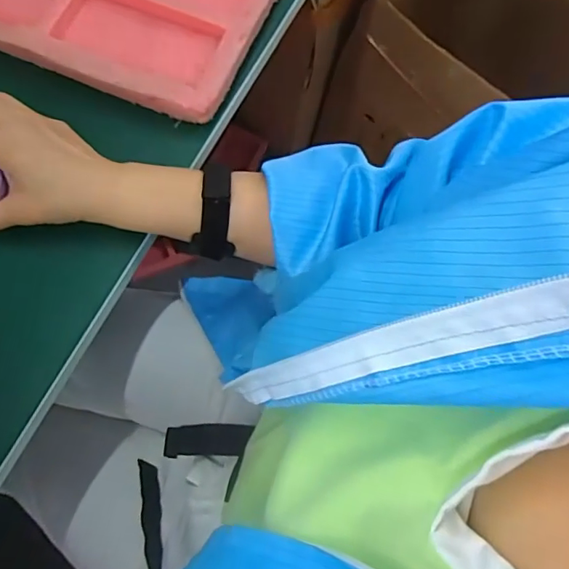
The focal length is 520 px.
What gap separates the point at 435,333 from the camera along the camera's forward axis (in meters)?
0.197

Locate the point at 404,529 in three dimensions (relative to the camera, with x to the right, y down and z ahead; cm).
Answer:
(4.5, 9.3, 20.4)

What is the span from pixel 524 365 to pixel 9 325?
0.360 metres

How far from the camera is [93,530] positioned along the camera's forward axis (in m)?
0.520

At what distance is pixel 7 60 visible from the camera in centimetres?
44.5

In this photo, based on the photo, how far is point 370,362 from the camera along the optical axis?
0.214 metres

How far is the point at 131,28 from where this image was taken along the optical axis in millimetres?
453

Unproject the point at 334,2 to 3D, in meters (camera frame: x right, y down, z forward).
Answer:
(0.080, -0.455, 0.821)

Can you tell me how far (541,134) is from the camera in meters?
0.287

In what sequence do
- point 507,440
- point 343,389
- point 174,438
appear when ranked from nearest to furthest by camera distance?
point 507,440 < point 343,389 < point 174,438

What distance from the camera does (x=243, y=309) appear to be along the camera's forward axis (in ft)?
1.689

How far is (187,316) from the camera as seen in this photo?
20.52 inches

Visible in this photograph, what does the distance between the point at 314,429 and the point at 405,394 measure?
7.8cm

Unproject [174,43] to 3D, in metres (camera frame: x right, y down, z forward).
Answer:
(-0.099, -0.216, 0.448)

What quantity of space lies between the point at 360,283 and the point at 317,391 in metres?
0.071

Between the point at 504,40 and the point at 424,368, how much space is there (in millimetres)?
1162

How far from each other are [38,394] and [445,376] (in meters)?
0.308

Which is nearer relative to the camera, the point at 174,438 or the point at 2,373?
the point at 2,373

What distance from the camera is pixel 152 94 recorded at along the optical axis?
418mm

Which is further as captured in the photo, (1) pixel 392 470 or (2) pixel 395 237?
(2) pixel 395 237

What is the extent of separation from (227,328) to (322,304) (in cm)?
22.7

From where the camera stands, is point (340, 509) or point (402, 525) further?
point (340, 509)

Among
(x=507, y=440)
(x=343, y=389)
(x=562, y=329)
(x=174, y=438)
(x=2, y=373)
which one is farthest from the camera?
(x=174, y=438)
